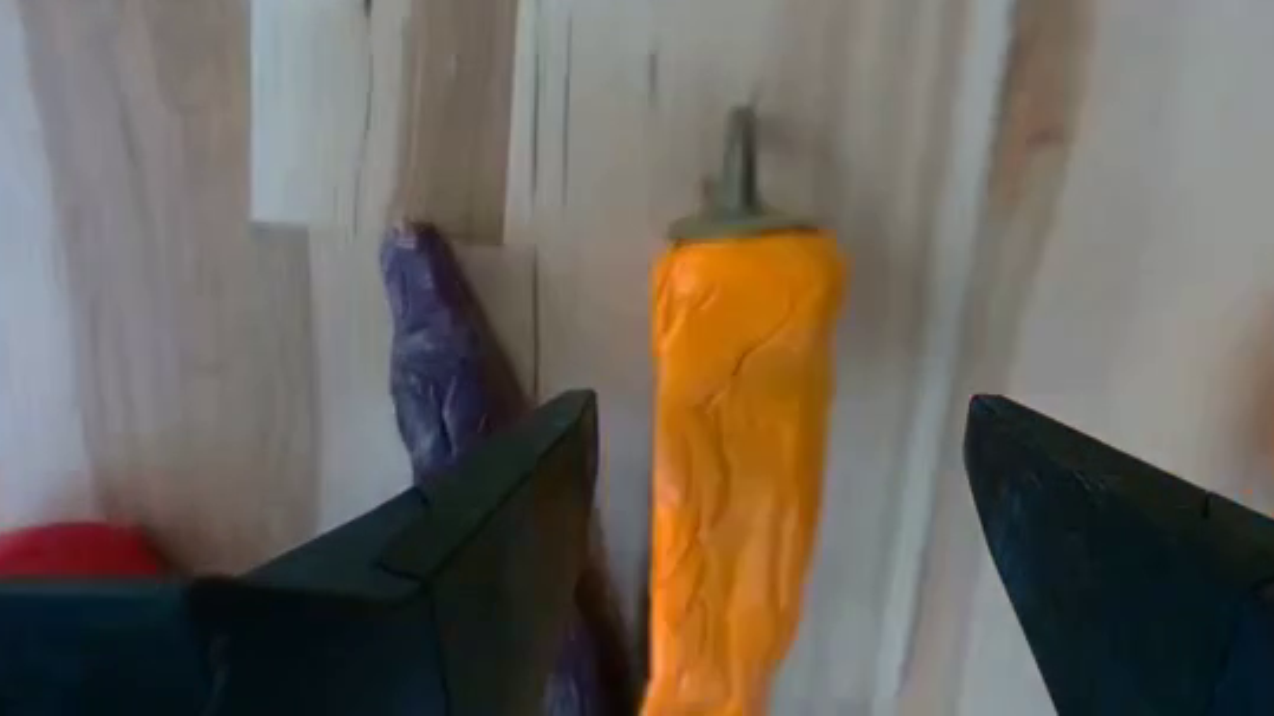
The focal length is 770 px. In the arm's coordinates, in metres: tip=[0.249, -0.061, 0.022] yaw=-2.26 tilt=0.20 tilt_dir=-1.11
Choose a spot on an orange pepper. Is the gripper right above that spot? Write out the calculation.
Orange pepper: at (729, 457)
Spot straight below the gripper: (792, 418)
Offset right in the image ≈ -0.010 m
Offset up in the image ≈ -0.005 m
Image right, in the arm's axes = (cos(yaw), sin(yaw)) = (cos(-2.26), sin(-2.26)) = (-0.636, -0.772)
Image up, in the arm's axes = (-sin(yaw), cos(yaw)) = (0.772, -0.636)
Move = offset right · image right + offset up · image up = -0.010 · (-0.636, -0.772) + (-0.005) · (0.772, -0.636) = (0.003, 0.011) m
Goal = tip + move = (0.249, -0.061) + (0.003, 0.011) = (0.252, -0.050) m
Distance to move = √(0.003² + 0.011²) = 0.011 m
Lined up (within 0.02 m)? 0.011 < 0.02, so yes
